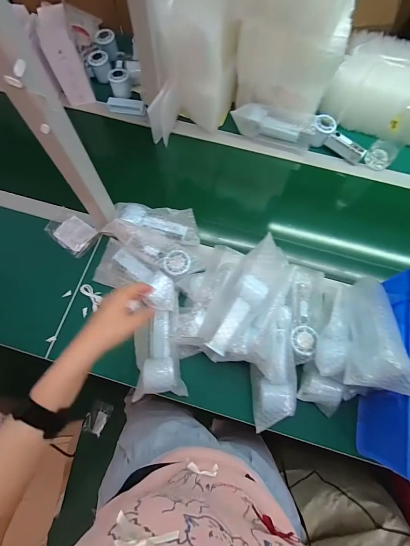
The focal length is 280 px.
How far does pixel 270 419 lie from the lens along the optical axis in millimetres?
504

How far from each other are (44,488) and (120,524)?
908mm

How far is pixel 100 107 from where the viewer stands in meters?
0.772

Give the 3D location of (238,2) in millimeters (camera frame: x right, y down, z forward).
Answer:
(65, -533, 557)

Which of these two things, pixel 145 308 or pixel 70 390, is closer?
pixel 70 390

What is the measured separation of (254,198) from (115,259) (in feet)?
2.037

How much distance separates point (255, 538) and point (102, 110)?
91.4 cm

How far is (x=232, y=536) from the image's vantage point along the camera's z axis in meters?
0.215

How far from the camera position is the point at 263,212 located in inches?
41.99

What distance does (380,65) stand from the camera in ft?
2.267

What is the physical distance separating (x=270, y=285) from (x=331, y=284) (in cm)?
18.3

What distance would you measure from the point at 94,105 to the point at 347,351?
0.848m

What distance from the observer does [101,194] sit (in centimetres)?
54.2

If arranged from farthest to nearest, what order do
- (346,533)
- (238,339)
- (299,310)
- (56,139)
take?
(346,533) > (299,310) > (238,339) > (56,139)

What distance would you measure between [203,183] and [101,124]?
1.236ft

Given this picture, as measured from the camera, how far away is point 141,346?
1.845 feet

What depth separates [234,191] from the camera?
3.422ft

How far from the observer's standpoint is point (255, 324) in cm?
48.7

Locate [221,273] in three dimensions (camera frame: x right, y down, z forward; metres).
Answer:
(0.031, 0.000, 0.544)

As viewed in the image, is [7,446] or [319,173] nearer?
[7,446]

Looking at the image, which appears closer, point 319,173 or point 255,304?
point 255,304

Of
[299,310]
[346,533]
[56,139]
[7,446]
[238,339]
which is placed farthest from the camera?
[346,533]

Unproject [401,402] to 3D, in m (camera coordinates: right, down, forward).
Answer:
(0.301, 0.199, 0.435)
